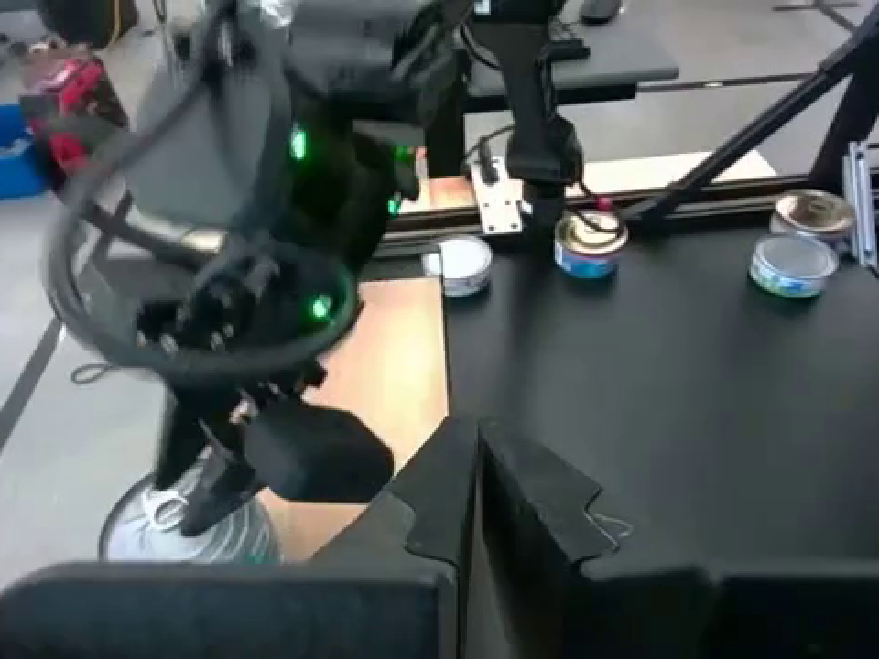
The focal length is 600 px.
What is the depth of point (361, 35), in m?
0.242
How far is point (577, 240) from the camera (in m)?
0.724
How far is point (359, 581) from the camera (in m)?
0.034
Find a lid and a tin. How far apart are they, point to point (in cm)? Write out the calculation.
Lid: at (815, 211), depth ~ 71.5 cm
Tin: at (588, 246), depth ~ 71.5 cm
Difference in the image plane ~ 28.2 cm
Depth difference = 71.5 - 71.5 = 0.0 cm
Total distance = sqrt(difference in the image plane**2 + depth difference**2) = sqrt(28.2**2 + 0.0**2) = 28.2 cm
